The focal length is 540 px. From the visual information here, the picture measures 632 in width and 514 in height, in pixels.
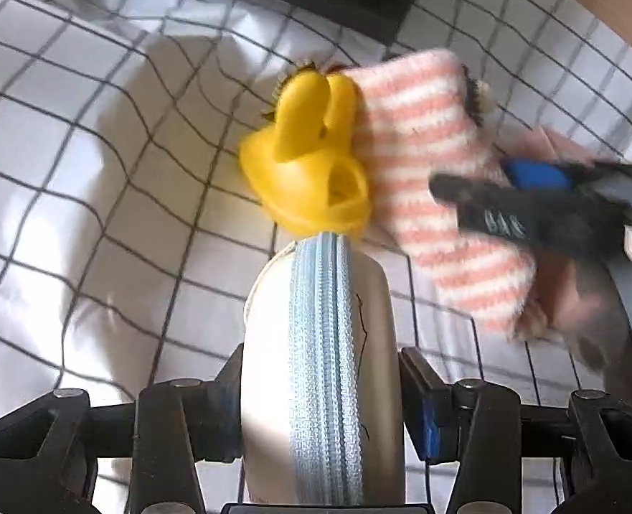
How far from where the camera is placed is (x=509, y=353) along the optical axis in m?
0.345

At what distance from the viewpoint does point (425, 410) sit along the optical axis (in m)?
0.101

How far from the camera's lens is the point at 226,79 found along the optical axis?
0.393 meters

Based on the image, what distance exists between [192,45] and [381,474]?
33.6cm

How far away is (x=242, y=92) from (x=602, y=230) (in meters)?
0.282

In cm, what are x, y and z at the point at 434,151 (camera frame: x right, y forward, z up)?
(7.4, 32.4, 6.6)

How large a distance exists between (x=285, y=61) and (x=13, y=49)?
218 millimetres

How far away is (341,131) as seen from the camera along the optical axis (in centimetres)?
32.1

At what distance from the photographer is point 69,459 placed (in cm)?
7.2

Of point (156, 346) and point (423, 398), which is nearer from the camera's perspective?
point (423, 398)

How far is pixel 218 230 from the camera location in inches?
12.11

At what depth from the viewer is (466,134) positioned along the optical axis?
31.9cm

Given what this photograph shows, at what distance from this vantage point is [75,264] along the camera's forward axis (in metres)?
0.229

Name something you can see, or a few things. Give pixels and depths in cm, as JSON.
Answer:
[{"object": "pink-striped fuzzy sock", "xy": [414, 145], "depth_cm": 32.9}, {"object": "cream zippered pouch", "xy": [323, 367], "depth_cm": 9.8}, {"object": "yellow rabbit-eared toy", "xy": [308, 158], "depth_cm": 31.5}]

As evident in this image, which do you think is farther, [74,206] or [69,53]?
[69,53]

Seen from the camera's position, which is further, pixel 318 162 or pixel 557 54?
pixel 557 54

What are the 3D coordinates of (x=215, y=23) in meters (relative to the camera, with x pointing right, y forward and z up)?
(-0.081, 0.392, 0.184)

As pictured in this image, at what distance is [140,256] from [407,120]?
0.593 feet
